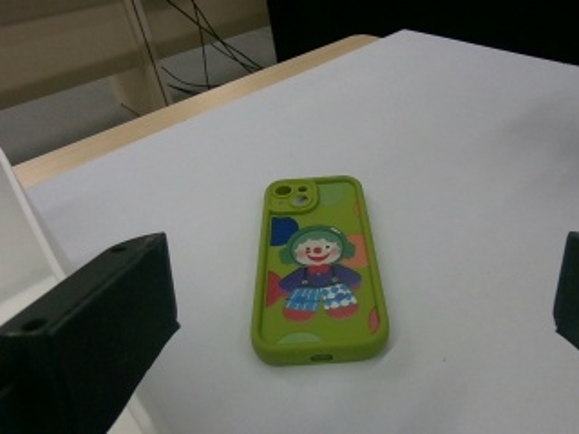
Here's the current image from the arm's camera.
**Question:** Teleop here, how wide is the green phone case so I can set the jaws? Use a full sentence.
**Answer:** From the image, the width of the green phone case is estimated at 7.4 cm.

